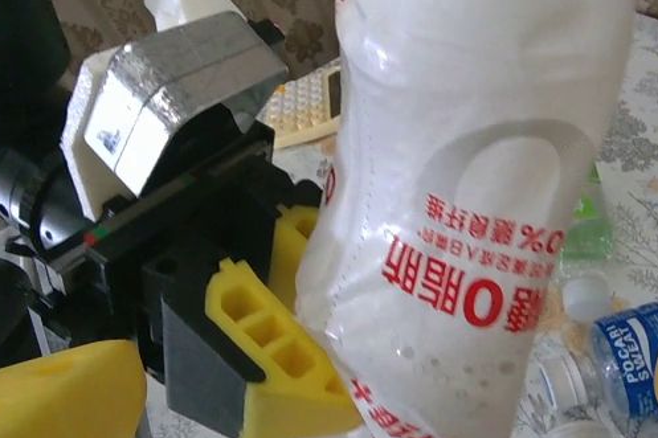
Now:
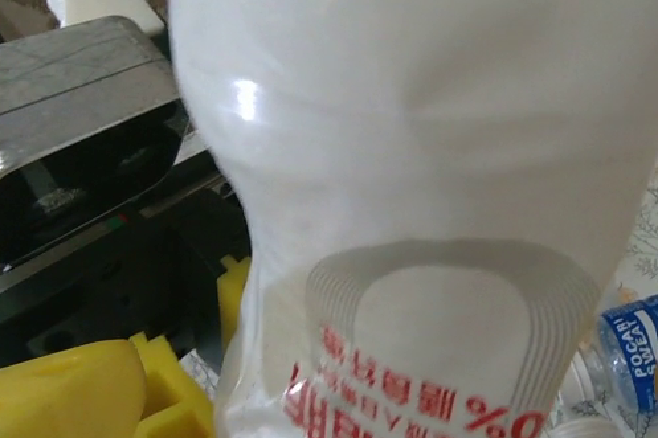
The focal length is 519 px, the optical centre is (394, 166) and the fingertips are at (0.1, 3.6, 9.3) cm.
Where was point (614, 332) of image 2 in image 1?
[607, 339]
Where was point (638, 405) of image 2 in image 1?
[629, 410]
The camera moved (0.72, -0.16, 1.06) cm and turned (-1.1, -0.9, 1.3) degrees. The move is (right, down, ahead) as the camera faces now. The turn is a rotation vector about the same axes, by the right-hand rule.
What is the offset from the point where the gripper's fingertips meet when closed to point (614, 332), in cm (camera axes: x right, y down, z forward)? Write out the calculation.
In image 1: (607, 339)
Lens distortion: small
Without the rotation = (607, 339) rotated by (1.1, 0.9, -1.3) degrees = (619, 324)
Parallax in y = 324 − 332 = -8 px, too small to triangulate
Estimated depth ≈ 30.7 cm
Right of the camera ≈ 13.2 cm
Down from the camera ≈ 10.0 cm
From the fingertips = (right, down, depth) − fingertips = (13.2, 10.0, 30.7) − (0.1, 3.6, 9.3) = (13.1, 6.4, 21.4) cm
Between the fingers? no
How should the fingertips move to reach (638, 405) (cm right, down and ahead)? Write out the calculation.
In image 1: (629, 410)
Lens distortion: small
Without the rotation = (629, 410) rotated by (1.1, 0.9, -1.3) degrees = (642, 394)
Parallax in y = 394 − 405 = -11 px
Pixels from centre = 394 − 166 = 228 px
Depth = (focal length × move down − pixels from centre × move ahead) ÷ parallax = (519 × (-0.16) − 228 × 1.06) ÷ (-11) = (-83.04 − 241.68) ÷ (-11) = -324.72 ÷ (-11) = 29.5 cm
Right of the camera ≈ 14.1 cm
Down from the camera ≈ 13.8 cm
From the fingertips = (right, down, depth) − fingertips = (14.1, 13.8, 29.5) − (0.1, 3.6, 9.3) = (14.0, 10.2, 20.2) cm
Between the fingers? no
